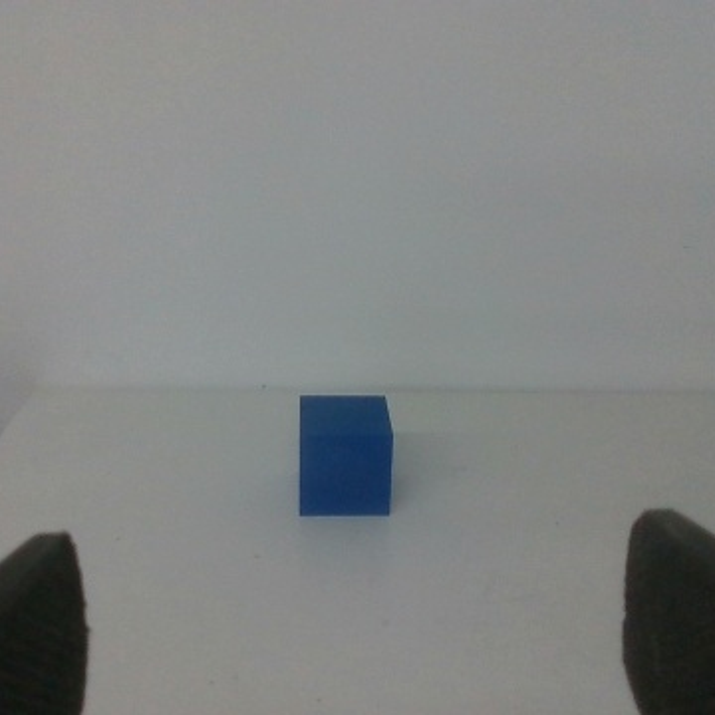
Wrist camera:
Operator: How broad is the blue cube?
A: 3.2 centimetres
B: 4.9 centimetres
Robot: B: 4.9 centimetres
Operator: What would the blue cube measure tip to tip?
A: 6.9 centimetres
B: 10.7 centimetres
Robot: A: 6.9 centimetres
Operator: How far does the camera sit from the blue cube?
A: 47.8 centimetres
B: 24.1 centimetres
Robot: A: 47.8 centimetres
